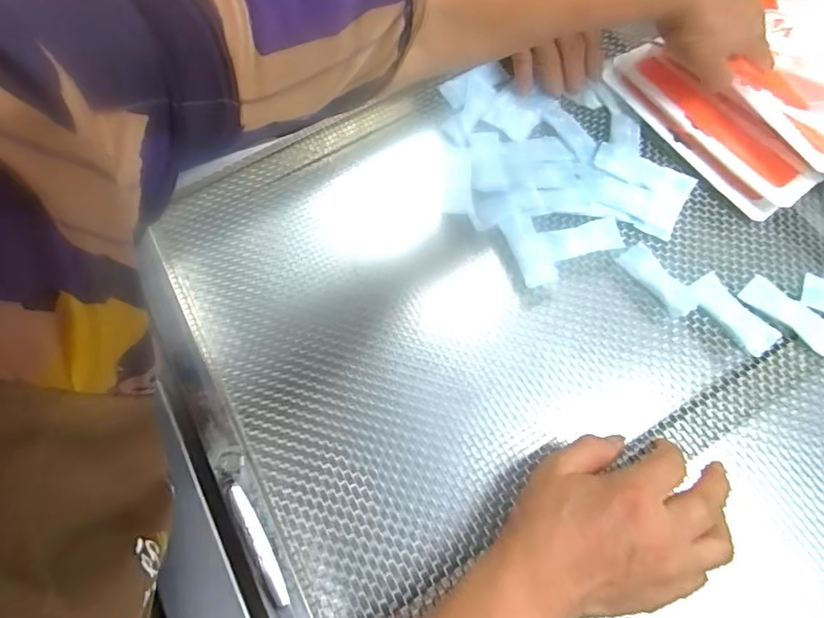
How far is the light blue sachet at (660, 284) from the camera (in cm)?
43.1
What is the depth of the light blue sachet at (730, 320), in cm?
40.9
